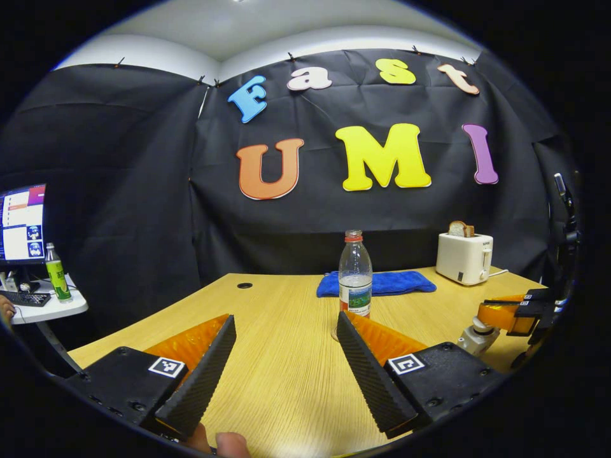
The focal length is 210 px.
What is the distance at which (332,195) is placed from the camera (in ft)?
2.367

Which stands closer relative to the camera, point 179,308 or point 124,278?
point 179,308

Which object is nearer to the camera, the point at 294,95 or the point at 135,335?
the point at 135,335

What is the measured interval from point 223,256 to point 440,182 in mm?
973

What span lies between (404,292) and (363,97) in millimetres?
874

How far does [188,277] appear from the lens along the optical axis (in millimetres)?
799

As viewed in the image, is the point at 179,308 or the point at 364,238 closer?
the point at 179,308

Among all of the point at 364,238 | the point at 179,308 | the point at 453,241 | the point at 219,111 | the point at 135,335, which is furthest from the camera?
the point at 219,111

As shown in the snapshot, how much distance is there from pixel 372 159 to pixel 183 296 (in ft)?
3.379

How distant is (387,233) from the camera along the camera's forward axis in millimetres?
681

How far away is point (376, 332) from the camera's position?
0.109 meters

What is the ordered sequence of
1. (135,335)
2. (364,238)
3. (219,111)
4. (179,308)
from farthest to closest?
(219,111) > (364,238) > (179,308) > (135,335)

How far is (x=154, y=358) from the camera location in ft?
0.180

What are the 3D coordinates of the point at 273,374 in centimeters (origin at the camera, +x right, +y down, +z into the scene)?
(-4.1, 23.9, 22.1)

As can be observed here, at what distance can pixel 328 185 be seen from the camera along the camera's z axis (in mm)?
725

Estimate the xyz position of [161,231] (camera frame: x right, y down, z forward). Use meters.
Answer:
(-0.608, 0.010, 0.707)

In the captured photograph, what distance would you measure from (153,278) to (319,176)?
826 millimetres

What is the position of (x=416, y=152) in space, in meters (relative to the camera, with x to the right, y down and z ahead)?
(0.439, -0.338, 0.659)

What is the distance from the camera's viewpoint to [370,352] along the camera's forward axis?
85mm

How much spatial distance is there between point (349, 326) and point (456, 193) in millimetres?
811

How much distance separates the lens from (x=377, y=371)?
6.6 centimetres

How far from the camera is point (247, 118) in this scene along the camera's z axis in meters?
0.830

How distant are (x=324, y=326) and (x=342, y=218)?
1.454 ft
